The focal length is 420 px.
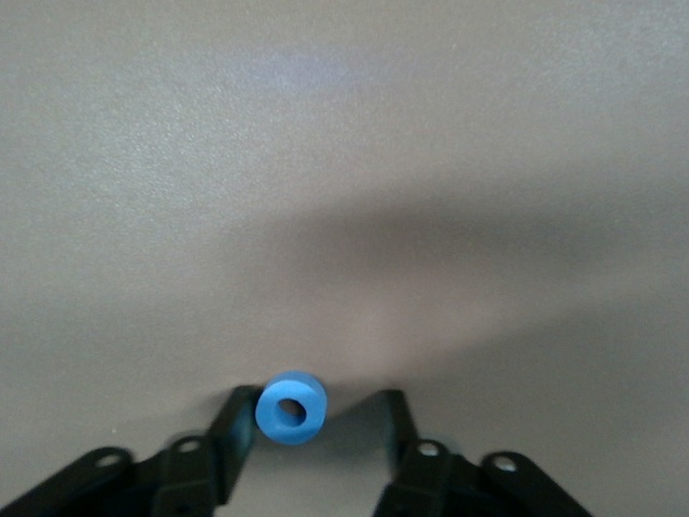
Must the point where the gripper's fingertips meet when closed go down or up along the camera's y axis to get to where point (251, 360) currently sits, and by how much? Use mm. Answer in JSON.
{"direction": "up", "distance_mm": 23}

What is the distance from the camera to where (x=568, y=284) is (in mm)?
146

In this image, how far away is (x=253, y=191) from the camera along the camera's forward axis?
0.470 ft

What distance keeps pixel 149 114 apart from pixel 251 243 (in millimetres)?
55

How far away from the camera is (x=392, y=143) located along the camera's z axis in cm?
14.0

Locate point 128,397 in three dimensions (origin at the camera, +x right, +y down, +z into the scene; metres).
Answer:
(-0.083, 0.052, 0.157)

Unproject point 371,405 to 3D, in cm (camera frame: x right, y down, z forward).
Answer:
(0.9, 5.4, 15.5)

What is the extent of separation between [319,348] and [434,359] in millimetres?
42

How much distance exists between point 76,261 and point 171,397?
61 mm

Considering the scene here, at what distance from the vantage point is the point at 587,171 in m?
0.139

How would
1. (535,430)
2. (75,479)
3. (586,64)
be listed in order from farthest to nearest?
(535,430) > (586,64) > (75,479)

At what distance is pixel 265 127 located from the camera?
14.0 cm

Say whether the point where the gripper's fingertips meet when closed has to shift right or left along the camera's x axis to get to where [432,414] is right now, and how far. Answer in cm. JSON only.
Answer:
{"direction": "right", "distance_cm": 4.2}

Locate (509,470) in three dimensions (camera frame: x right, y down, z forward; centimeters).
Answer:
(4.1, 5.2, 10.3)

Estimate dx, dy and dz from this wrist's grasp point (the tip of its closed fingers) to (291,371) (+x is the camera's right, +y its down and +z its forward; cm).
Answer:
(-1.0, -1.9, -1.1)

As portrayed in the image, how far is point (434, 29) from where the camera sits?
0.134 m

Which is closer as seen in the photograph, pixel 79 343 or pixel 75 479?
pixel 75 479

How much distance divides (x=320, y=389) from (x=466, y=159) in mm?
95

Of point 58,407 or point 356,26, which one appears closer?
point 356,26

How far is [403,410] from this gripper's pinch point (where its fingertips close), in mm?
40

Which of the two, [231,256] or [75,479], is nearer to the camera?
[75,479]

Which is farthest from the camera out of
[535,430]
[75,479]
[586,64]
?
[535,430]

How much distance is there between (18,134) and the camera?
0.142 meters

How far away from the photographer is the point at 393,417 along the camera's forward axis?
0.133 metres

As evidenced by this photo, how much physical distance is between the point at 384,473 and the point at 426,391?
37 millimetres

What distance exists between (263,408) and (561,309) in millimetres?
111

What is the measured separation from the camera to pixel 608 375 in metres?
0.150
